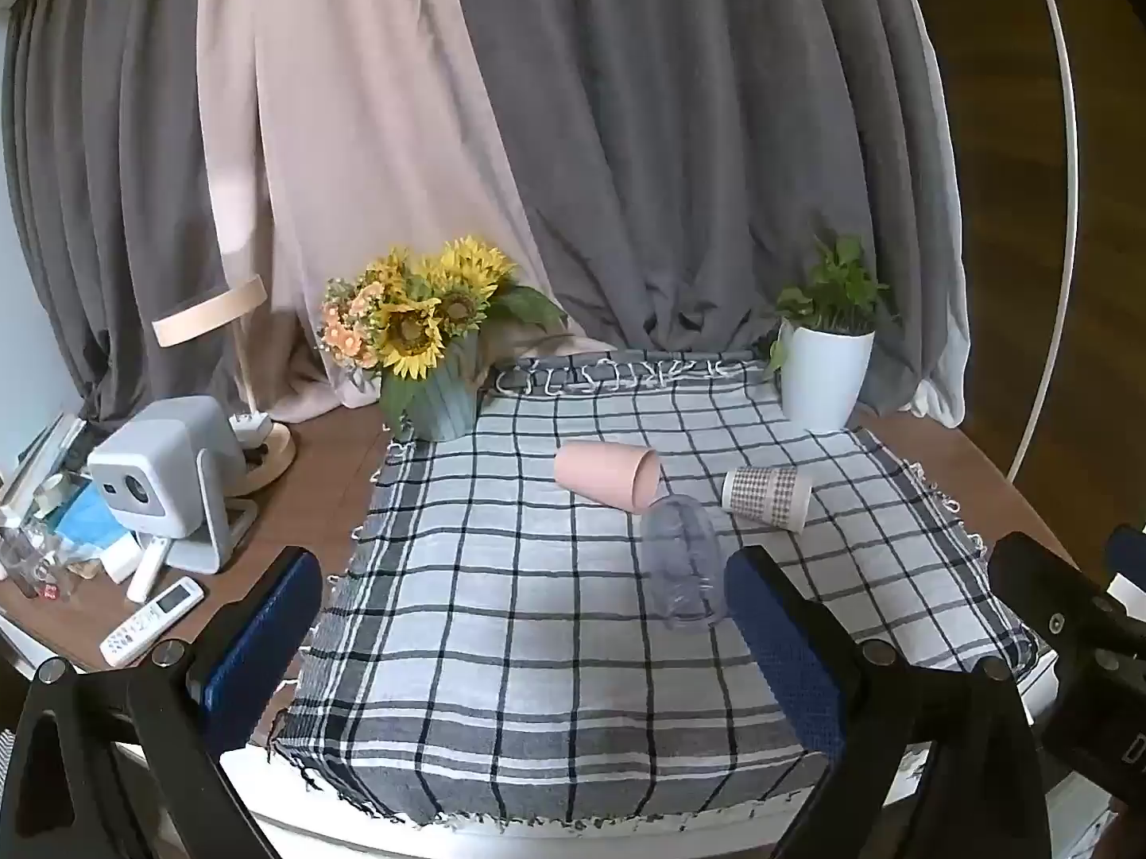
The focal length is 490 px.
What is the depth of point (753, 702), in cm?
30.6
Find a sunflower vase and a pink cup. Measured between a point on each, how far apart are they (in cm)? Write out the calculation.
Sunflower vase: pixel (434, 349), depth ≈ 54.6 cm
Pink cup: pixel (606, 474), depth ≈ 51.3 cm
Offset across the image ≈ 23.5 cm
Depth offset = 54.6 - 51.3 = 3.3 cm
Distance = sqrt(offset across the image^2 + depth offset^2) = sqrt(23.5^2 + 3.3^2) = 23.7 cm
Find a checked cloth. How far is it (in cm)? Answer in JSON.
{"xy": [529, 651], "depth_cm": 38.8}
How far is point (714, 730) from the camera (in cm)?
29.3
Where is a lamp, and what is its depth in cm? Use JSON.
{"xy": [243, 365], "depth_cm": 73.9}
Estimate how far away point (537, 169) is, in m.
0.660
